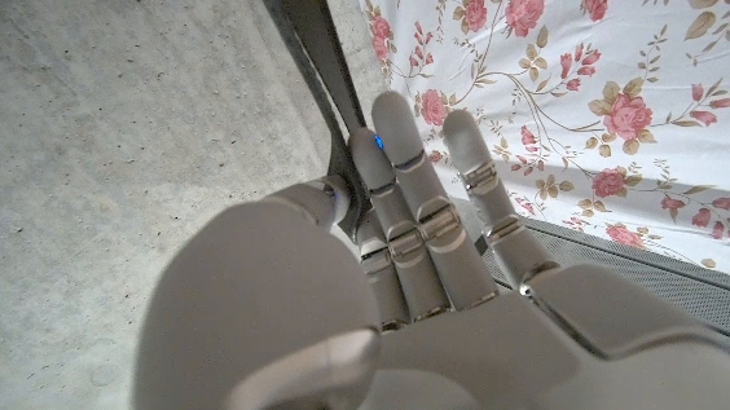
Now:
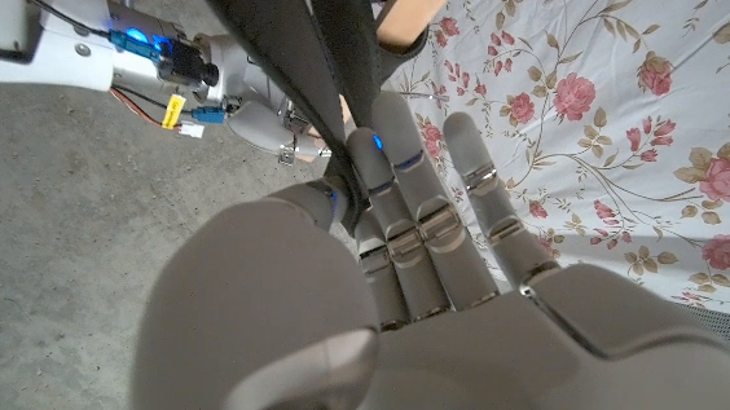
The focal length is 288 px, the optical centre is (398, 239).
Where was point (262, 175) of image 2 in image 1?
[165, 28]
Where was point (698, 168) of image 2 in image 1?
[606, 102]
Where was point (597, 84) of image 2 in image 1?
out of view
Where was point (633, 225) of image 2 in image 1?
[548, 154]
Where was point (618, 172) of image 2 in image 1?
[546, 99]
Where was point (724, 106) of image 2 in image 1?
[639, 42]
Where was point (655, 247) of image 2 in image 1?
[560, 176]
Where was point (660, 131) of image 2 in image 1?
[587, 60]
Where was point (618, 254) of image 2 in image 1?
[530, 180]
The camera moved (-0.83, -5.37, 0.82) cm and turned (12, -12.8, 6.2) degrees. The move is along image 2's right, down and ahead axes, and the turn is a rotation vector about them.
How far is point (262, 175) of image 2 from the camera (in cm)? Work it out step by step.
Match in image 1: (165, 28)
Lens distortion: small, but non-square pixels can throw off triangulation
Estimated depth ≈ 67.7 cm
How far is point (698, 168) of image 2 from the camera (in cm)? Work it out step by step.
Match in image 1: (606, 102)
Lens distortion: small, but non-square pixels can throw off triangulation
Estimated depth ≈ 37.4 cm
